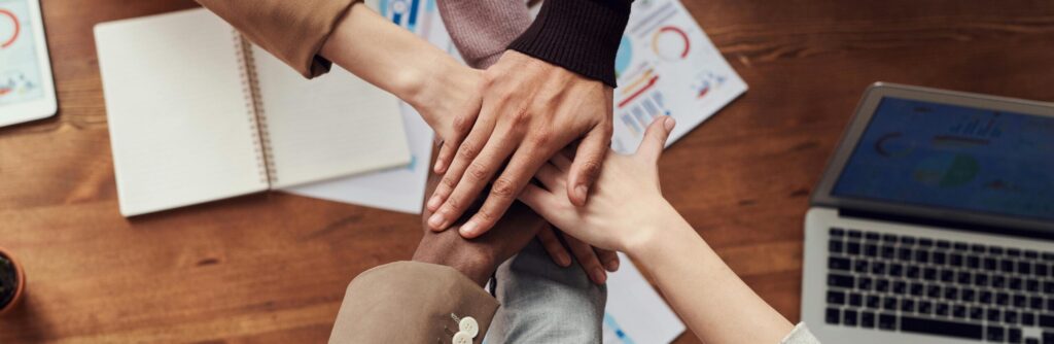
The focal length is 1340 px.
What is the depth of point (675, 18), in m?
1.306
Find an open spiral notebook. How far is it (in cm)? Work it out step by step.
Position in the image: (230, 116)
Opposite edges: (105, 95), (407, 145)
Apparent size = sqrt((407 - 105)^2 + (145 - 95)^2) = 306 px
Actual size: about 29.1 cm
Depth = focal length * actual size / apparent size = 1340 * 29.1 / 306 = 127.4 cm
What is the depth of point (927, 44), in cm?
130.5
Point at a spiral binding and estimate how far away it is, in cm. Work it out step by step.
Position in the image: (255, 110)
Opposite edges: (236, 31), (270, 183)
Apparent size = sqrt((270 - 236)^2 + (183 - 31)^2) = 156 px
Actual size: about 14.9 cm
Depth = focal length * actual size / apparent size = 1340 * 14.9 / 156 = 128.0 cm
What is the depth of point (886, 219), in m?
1.239
